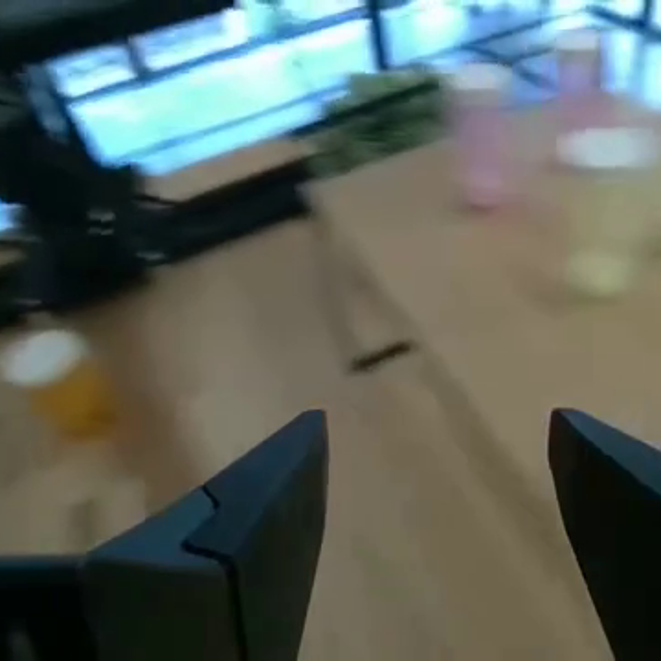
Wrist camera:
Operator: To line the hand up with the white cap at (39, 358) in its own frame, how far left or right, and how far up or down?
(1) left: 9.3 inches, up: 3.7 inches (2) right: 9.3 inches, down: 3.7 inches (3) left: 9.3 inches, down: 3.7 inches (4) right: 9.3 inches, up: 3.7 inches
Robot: 3
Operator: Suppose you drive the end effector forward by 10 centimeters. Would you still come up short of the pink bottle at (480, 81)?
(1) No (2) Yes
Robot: 2
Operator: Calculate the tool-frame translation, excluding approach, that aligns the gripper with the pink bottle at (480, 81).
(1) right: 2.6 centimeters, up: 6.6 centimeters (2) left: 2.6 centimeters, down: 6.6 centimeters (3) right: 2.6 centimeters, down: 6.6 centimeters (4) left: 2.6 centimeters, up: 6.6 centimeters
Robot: 1
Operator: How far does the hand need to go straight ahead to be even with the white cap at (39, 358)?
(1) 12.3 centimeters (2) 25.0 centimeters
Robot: 2
